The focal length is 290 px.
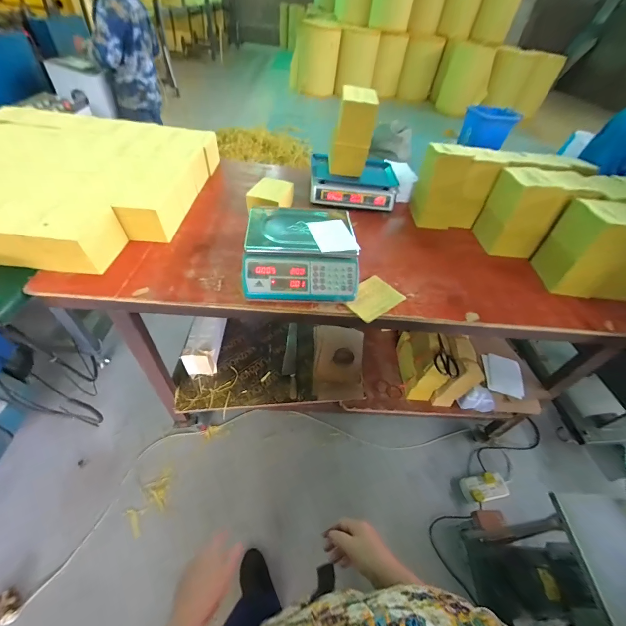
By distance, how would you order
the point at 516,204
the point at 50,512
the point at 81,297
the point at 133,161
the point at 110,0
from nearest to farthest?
1. the point at 81,297
2. the point at 516,204
3. the point at 133,161
4. the point at 50,512
5. the point at 110,0

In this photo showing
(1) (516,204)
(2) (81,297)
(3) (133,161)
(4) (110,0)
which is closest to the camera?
(2) (81,297)

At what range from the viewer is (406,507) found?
1246mm

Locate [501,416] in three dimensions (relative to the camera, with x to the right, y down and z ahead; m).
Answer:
(0.749, 0.409, 1.169)

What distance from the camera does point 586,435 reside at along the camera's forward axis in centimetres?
134.9

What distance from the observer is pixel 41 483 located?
1127 millimetres

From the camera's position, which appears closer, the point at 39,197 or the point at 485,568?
the point at 39,197

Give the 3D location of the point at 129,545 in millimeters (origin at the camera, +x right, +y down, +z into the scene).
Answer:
(-649, 825, 1043)

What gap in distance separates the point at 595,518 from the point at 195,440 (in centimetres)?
132.8

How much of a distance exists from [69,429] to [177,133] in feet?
4.072

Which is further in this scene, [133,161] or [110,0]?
[110,0]

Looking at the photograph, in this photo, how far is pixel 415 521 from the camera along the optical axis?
3.993 feet

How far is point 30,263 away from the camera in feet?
2.473

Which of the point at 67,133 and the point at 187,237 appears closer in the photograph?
the point at 187,237

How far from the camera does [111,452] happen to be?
124.1cm

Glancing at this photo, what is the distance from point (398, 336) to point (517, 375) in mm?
469

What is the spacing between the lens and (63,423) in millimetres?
1181

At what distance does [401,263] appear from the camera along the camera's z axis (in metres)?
0.885

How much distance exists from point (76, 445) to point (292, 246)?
122.9cm

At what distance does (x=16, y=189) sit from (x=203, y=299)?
58.6 cm

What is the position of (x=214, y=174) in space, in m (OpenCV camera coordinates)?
(-0.403, -0.570, 1.208)

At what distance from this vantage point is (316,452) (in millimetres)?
1373

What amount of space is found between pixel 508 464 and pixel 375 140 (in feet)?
7.961
